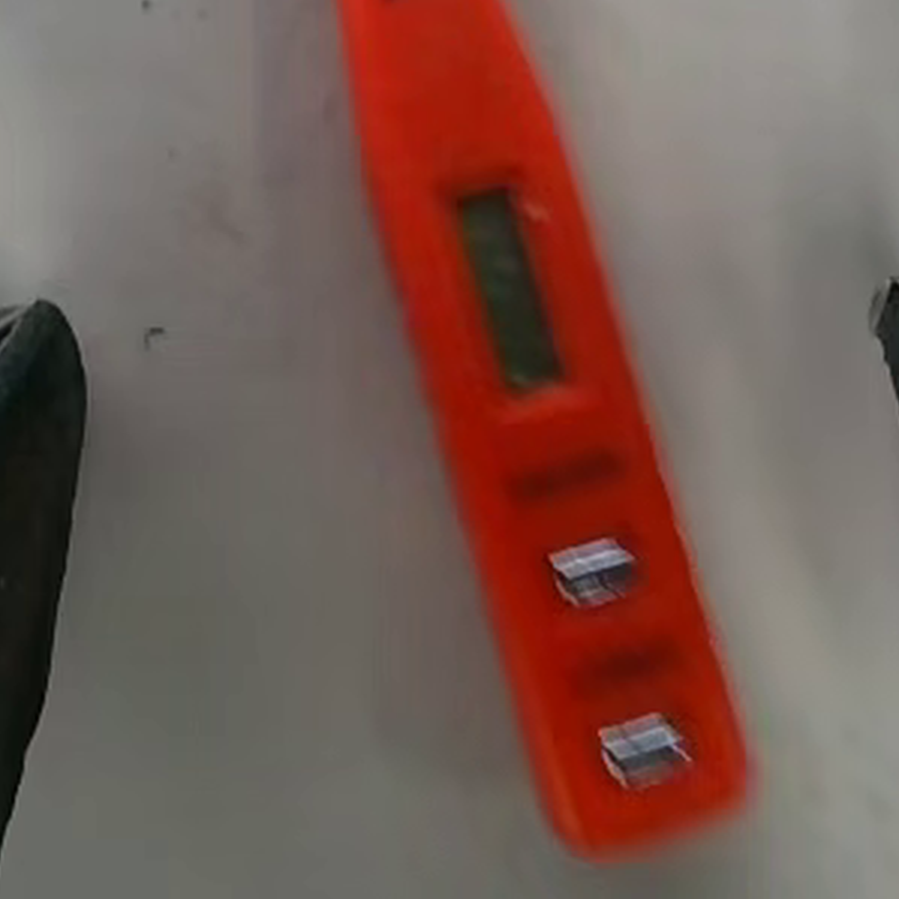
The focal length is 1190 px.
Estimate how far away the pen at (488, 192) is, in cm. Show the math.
Physical size ~ 1.6 cm
Edge pixels: (380, 224), (570, 168)
Size in the image = sqrt((570 - 380)**2 + (224 - 168)**2) = 198 px
Distance from the camera = focal length * physical size / size in the image = 1190 * 1.6 / 198 = 9.6 cm
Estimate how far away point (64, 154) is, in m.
0.100
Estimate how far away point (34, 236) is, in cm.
9.9
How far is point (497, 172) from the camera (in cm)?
9.7
